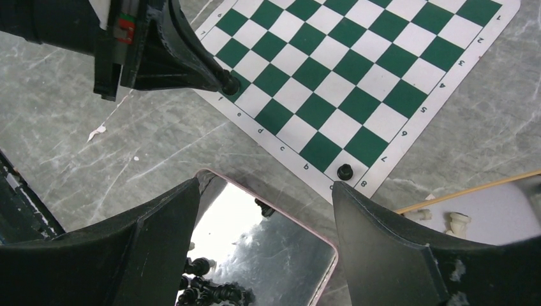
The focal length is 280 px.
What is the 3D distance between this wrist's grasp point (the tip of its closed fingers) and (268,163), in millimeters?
189

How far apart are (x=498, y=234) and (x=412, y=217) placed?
0.080 meters

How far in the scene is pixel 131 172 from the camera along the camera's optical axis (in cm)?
37.2

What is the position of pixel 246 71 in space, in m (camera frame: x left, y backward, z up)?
(0.039, -0.377, 0.110)

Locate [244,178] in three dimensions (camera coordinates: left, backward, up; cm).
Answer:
(3.8, -33.9, -3.3)

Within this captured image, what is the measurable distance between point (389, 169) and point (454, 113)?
0.099m

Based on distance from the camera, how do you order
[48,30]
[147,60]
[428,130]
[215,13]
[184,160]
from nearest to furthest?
[48,30] → [147,60] → [428,130] → [184,160] → [215,13]

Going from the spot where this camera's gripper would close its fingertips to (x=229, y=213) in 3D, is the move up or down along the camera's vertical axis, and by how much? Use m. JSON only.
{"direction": "down", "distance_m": 0.055}

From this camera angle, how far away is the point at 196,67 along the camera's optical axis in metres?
0.233

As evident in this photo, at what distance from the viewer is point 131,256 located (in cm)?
7.9

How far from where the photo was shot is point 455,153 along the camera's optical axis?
0.301 meters

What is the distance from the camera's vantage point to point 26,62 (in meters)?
0.465

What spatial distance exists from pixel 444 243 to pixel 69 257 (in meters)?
0.082

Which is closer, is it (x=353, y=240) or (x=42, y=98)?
(x=353, y=240)

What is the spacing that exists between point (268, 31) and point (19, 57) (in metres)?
0.438

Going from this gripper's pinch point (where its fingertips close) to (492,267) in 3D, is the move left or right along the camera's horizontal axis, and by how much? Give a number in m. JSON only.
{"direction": "right", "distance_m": 0.040}

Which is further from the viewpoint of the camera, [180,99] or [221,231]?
[180,99]

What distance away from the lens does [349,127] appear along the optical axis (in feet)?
1.081

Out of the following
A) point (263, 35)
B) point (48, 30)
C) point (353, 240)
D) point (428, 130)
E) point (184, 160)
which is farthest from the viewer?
point (263, 35)

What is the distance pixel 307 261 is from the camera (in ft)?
0.977

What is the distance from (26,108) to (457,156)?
2.024 ft

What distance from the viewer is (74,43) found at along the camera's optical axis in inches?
6.93

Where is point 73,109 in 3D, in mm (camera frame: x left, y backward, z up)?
(309, -420, 65)

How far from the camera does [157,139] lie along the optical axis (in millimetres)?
377

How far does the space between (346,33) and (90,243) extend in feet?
1.223

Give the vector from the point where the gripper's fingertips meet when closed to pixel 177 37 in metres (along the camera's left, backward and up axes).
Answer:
(0.067, -0.055, 0.103)

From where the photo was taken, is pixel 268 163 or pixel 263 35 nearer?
pixel 268 163
